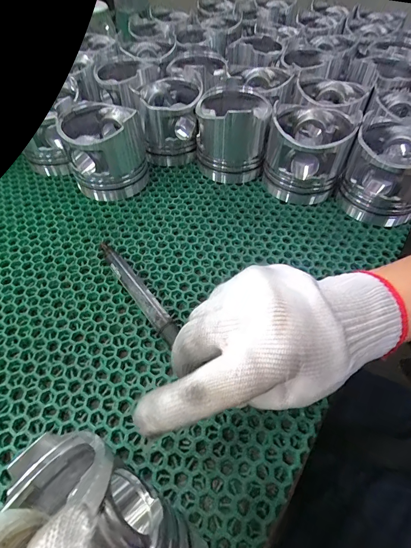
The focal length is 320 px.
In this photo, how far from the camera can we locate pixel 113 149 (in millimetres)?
358

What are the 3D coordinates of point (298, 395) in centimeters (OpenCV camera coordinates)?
(4.9, 6.4, 17.0)

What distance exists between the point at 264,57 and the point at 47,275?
1.411 ft

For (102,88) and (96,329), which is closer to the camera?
(96,329)

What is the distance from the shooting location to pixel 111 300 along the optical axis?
0.298 m

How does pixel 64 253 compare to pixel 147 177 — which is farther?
pixel 147 177

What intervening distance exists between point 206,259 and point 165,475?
0.625 ft

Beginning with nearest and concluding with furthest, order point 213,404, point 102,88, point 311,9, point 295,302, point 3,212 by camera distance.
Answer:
point 213,404
point 295,302
point 3,212
point 102,88
point 311,9

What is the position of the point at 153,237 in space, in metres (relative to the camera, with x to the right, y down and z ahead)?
(-0.056, -0.039, 0.347)

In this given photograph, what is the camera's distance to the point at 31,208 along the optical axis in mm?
377

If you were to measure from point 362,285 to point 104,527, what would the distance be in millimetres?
183

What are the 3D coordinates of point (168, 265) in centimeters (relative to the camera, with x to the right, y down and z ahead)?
(-3.7, -0.9, 32.5)

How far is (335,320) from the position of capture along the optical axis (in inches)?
6.81

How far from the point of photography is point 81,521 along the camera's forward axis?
103mm

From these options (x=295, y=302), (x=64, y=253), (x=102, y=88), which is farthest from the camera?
(x=102, y=88)

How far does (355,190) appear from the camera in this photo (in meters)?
0.346

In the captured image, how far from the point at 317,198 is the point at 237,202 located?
0.095 meters

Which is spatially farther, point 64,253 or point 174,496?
point 64,253

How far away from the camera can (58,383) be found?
0.251 meters

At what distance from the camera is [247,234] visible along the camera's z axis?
35.0 cm

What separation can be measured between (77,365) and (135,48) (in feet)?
1.604

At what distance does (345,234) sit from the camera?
13.81 inches

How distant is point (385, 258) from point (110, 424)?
299 millimetres
